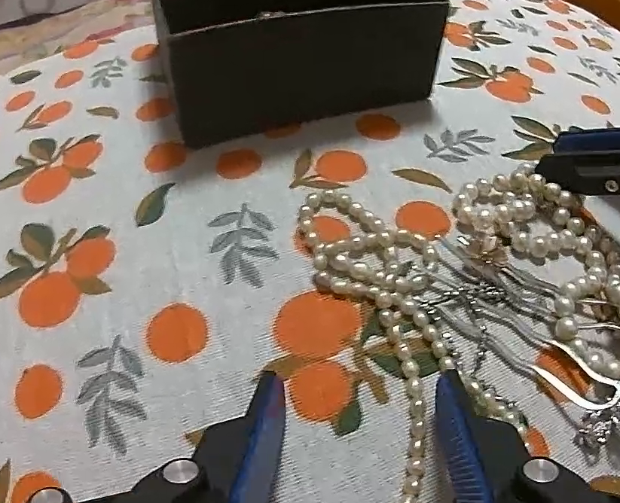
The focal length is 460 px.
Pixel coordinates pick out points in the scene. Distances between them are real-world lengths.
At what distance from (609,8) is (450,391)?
57.52 inches

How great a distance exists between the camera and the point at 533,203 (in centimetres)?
17.4

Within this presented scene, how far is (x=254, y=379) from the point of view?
133 millimetres

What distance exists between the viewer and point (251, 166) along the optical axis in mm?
192

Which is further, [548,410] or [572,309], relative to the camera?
[572,309]

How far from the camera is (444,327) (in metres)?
0.144

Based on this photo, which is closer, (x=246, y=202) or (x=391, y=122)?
(x=246, y=202)

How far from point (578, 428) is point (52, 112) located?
28.9 cm

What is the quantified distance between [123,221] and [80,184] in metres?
0.036

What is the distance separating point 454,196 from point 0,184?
8.41 inches

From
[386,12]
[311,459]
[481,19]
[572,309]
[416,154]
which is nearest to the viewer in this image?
[311,459]

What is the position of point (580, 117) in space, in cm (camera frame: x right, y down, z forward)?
(15.5, -8.0, 22.8)

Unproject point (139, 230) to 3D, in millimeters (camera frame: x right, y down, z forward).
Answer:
(-66, -9, 171)

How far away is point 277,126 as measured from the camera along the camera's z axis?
0.680 ft

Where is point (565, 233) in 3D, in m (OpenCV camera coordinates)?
(0.103, -0.008, 0.168)

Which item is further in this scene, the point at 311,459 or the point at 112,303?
the point at 112,303

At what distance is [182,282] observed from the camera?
0.509ft

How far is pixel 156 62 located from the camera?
256 mm

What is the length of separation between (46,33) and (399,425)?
134.4 cm

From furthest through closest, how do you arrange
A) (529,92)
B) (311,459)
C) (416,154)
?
(529,92) > (416,154) > (311,459)

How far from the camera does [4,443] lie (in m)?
0.115

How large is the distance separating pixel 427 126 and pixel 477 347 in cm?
11.7

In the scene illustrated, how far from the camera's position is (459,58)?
26.2 centimetres
